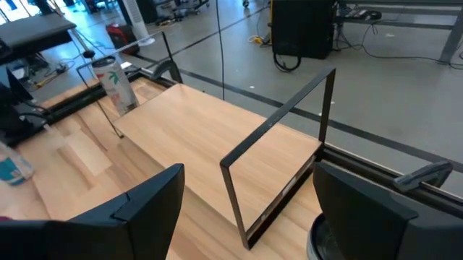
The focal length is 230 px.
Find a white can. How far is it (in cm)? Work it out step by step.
Pixel: (110, 73)
Edge pixels: (102, 59), (130, 110)
Size in pixels = sqrt((130 - 102)^2 + (110 - 59)^2) = 58 px
Actual size: about 12.8 cm
Depth = focal length * actual size / size in pixels = 230 * 12.8 / 58 = 50.8 cm
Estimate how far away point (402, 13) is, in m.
2.213
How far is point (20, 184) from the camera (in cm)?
49.0
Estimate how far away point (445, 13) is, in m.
2.090
